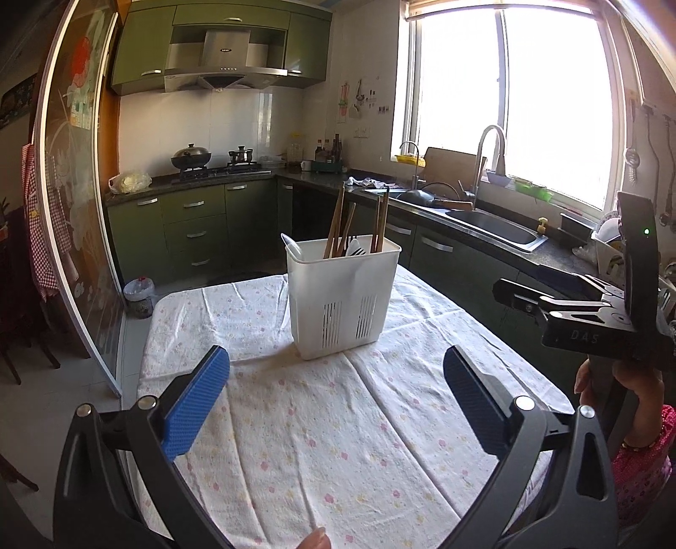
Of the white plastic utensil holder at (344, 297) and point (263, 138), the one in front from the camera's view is the white plastic utensil holder at (344, 297).
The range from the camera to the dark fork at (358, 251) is 13.0 in.
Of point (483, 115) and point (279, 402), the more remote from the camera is point (483, 115).
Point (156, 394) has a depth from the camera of 10.3 in.
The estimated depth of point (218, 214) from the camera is 66.0 in.
